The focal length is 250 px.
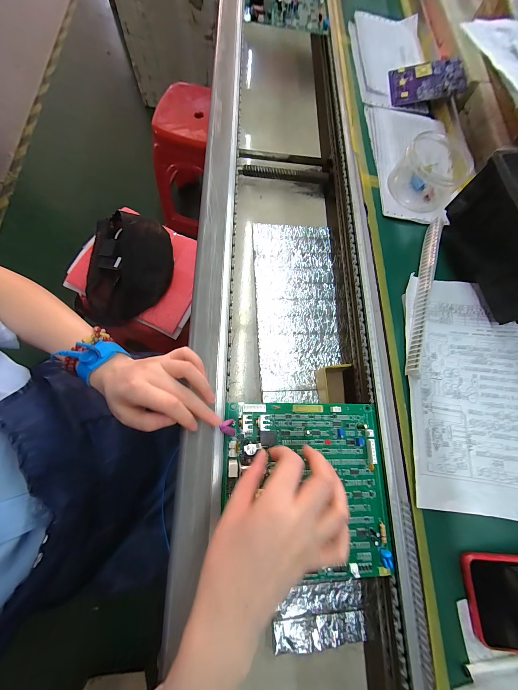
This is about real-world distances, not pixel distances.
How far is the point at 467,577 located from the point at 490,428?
0.161m

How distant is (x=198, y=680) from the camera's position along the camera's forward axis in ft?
0.517

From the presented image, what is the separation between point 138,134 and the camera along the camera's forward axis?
1598mm

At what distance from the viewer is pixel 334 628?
0.324m

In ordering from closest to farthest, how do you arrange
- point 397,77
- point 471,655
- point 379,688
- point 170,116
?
point 471,655 → point 379,688 → point 397,77 → point 170,116

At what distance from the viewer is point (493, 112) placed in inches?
17.01

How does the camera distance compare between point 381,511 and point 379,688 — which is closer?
point 381,511

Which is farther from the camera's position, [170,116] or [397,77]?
[170,116]

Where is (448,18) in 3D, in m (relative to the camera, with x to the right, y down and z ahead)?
(0.399, -0.688, 0.527)

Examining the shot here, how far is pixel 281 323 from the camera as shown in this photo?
43.9 cm

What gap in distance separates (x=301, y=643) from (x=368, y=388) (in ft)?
1.083

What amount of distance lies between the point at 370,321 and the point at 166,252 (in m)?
0.473

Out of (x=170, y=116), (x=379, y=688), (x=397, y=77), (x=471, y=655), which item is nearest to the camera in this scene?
(x=471, y=655)

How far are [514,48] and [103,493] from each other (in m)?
0.836

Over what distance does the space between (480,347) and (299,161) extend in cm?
48.2

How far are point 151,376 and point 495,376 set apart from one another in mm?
411

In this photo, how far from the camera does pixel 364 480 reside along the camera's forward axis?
0.958ft

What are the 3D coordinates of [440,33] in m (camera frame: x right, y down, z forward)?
(0.393, -0.678, 0.545)

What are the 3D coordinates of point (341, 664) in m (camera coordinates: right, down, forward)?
(0.105, 0.412, 0.322)

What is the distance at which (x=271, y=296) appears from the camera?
0.452 meters

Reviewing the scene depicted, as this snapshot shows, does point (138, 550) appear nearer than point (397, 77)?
Yes

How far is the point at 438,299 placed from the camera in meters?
0.352

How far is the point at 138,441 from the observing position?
39.2 centimetres
